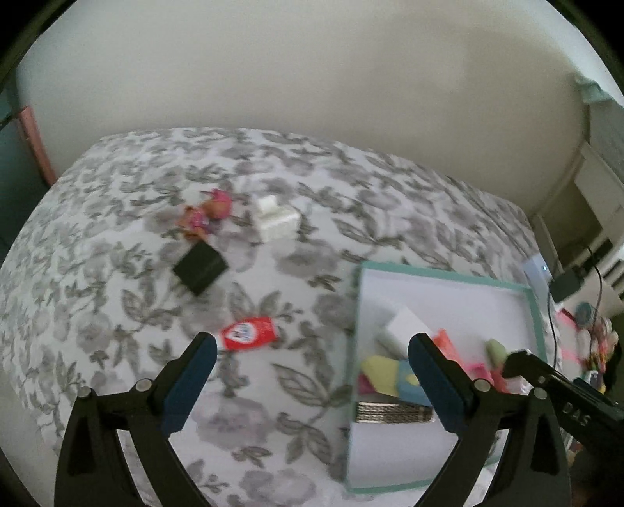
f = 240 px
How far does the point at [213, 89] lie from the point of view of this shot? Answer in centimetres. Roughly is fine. approx. 40 centimetres
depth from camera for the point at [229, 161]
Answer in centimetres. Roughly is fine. approx. 38 centimetres
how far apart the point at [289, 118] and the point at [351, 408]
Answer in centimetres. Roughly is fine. approx. 53 centimetres
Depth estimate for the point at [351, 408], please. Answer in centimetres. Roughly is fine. approx. 18 centimetres
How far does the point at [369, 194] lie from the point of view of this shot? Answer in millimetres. approx. 353 millimetres
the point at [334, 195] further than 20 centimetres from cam yep
